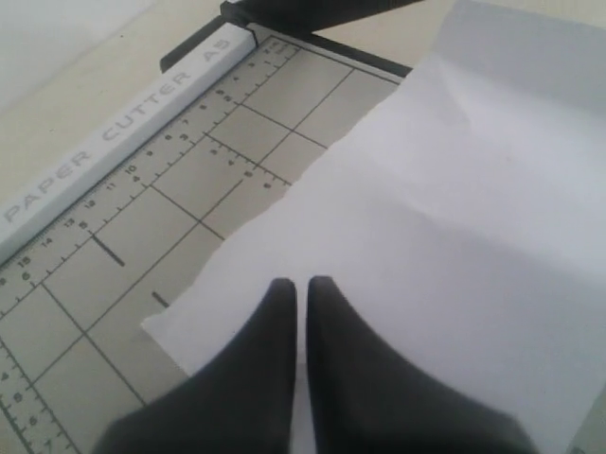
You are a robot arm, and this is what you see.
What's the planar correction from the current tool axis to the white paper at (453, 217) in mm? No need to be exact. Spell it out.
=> Right forty-nine millimetres, up seventeen millimetres.
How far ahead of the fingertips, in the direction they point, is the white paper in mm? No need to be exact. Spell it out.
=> Twenty-six millimetres.
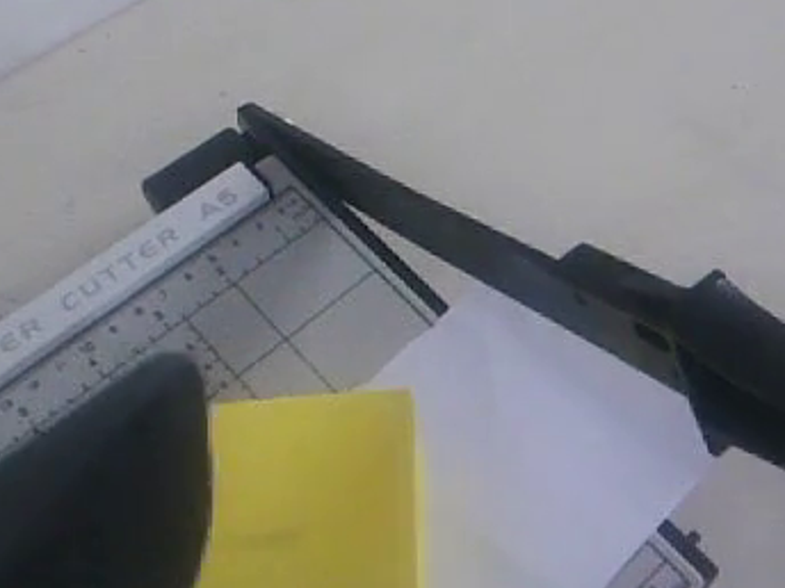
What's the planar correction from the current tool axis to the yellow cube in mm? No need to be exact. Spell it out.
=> Left forty-nine millimetres, down one hundred twenty-one millimetres.
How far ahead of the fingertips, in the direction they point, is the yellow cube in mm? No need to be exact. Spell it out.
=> One hundred twenty millimetres.
